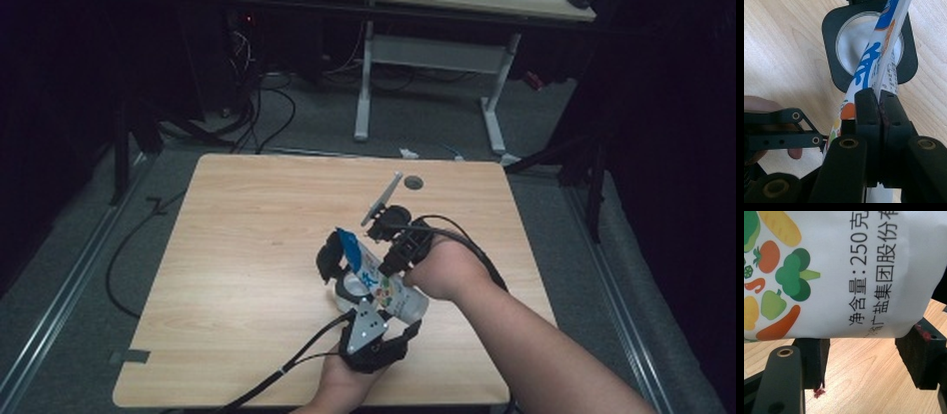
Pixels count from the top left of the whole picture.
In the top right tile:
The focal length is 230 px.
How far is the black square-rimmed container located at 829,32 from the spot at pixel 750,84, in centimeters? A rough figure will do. Approx. 14 cm.
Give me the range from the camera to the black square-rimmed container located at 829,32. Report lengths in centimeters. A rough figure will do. Approx. 19 cm.
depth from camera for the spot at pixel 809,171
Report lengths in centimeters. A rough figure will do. Approx. 28 cm.
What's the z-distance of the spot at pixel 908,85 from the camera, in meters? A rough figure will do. Approx. 0.27 m.
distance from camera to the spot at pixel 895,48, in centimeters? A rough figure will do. Approx. 19 cm.
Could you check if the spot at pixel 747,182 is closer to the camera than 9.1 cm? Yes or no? No.
